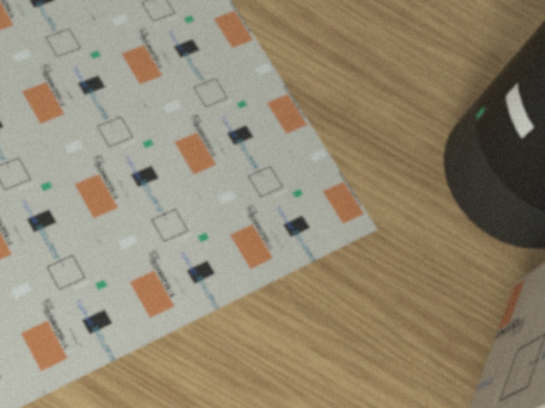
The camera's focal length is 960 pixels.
Are the camera and point <28, 321> separated by more than 30cm? Answer yes or no. Answer: Yes.
Are the camera and point <384, 28> separated by more than 30cm? Answer yes or no. Answer: Yes.
Are the camera and point <107, 211> separated by more than 70cm? Answer yes or no. Answer: No.
